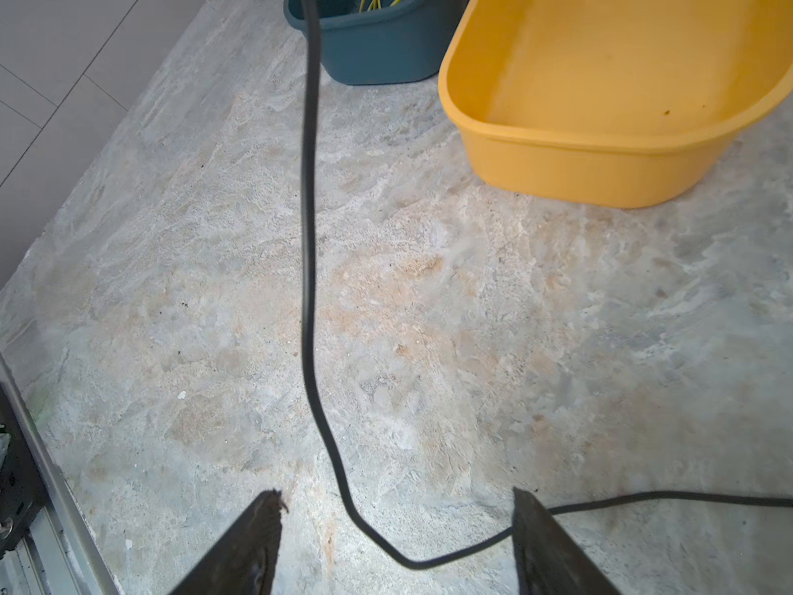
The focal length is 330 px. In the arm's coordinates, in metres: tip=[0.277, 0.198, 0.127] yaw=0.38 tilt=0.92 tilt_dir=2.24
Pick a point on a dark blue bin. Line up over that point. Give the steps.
Dark blue bin: at (382, 46)
Where the gripper would land: (458, 490)
Error right in the picture ≈ -0.024 m
Error up in the picture ≈ 0.306 m
Picture right, in the arm's axes = (cos(yaw), sin(yaw)) = (cos(0.38), sin(0.38)) = (0.929, 0.371)
Picture up, in the arm's axes = (-sin(yaw), cos(yaw)) = (-0.371, 0.929)
Move = error right × picture right + error up × picture up = -0.024 × (0.929, 0.371) + 0.306 × (-0.371, 0.929) = (-0.136, 0.275) m
New position = tip + move = (0.277, 0.198) + (-0.136, 0.275) = (0.141, 0.473) m
Length of the move = √((-0.136)² + 0.275²) = 0.307 m
Lined up to begin with (within 0.02 m)? 0.307 ≥ 0.02, so no
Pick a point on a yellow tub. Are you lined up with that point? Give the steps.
Yellow tub: at (597, 97)
Where the gripper would land: (458, 490)
Error right in the picture ≈ 0.119 m
Error up in the picture ≈ 0.231 m
Picture right, in the arm's axes = (cos(yaw), sin(yaw)) = (cos(0.38), sin(0.38)) = (0.929, 0.371)
Picture up, in the arm's axes = (-sin(yaw), cos(yaw)) = (-0.371, 0.929)
Move = error right × picture right + error up × picture up = 0.119 × (0.929, 0.371) + 0.231 × (-0.371, 0.929) = (0.025, 0.259) m
New position = tip + move = (0.277, 0.198) + (0.025, 0.259) = (0.302, 0.457) m
Length of the move = √(0.025² + 0.259²) = 0.260 m
Lined up (within 0.02 m)? 0.260 ≥ 0.02, so no
